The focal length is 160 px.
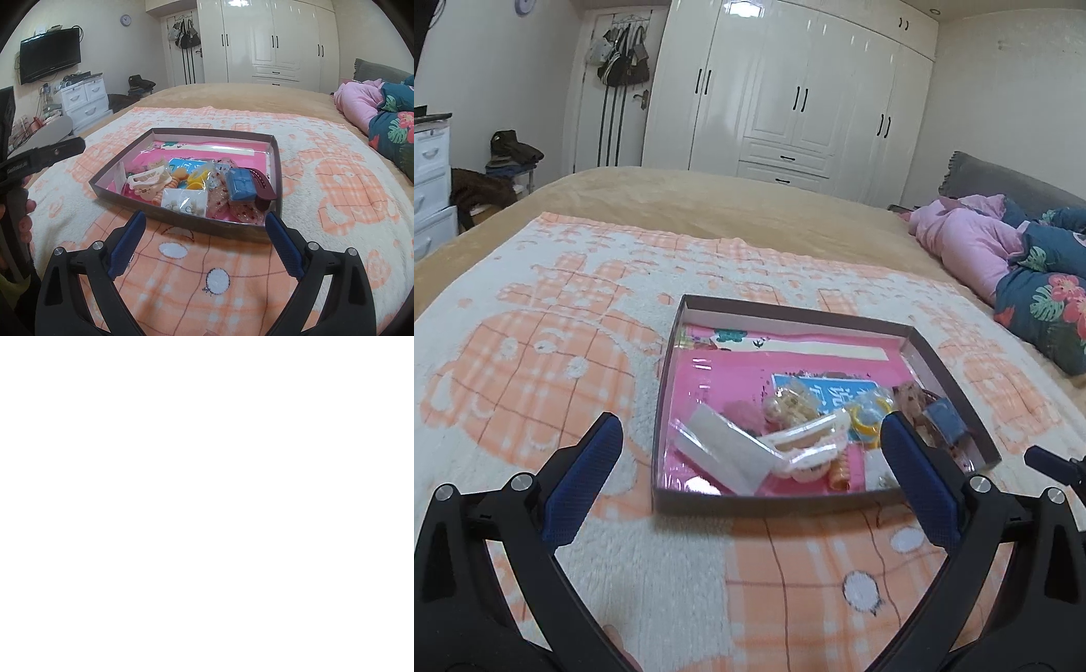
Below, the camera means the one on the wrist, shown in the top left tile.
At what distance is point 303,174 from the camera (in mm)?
249

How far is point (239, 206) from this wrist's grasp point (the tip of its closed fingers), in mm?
71

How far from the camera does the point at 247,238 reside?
166 mm

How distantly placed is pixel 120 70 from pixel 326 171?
2550mm

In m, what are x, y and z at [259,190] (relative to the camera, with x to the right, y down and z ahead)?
(0.070, 0.027, 0.195)

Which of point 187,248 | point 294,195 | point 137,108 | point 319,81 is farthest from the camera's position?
point 319,81

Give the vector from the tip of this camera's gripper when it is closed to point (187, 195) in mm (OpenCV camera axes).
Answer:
(-23, -5, 66)

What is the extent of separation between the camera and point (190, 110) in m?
0.604

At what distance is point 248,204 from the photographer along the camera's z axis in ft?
0.617

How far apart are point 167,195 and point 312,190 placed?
224mm

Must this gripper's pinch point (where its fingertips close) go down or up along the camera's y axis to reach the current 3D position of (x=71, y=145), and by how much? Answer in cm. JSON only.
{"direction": "up", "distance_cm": 6.0}

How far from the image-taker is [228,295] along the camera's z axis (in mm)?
118

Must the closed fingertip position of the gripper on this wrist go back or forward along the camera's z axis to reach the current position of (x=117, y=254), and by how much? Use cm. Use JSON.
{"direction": "back", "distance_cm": 6.5}

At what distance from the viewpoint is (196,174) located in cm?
24.1

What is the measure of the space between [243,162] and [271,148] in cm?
6.8

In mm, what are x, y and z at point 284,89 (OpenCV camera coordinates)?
(703, -711, 1150)

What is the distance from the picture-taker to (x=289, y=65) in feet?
5.956

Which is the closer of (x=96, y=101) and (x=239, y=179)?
(x=239, y=179)

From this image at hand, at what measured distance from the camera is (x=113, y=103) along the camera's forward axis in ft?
4.696

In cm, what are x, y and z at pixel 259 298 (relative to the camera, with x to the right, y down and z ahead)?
(5.2, 12.4, 11.0)

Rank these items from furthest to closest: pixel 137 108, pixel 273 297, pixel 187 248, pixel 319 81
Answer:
1. pixel 319 81
2. pixel 137 108
3. pixel 187 248
4. pixel 273 297

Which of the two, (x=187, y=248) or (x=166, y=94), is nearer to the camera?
(x=187, y=248)

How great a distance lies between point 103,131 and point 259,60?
8.005 ft

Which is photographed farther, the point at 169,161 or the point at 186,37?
the point at 186,37

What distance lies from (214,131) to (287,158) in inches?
6.61

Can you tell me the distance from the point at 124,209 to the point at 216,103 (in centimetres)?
62.3

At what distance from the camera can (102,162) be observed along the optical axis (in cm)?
33.9
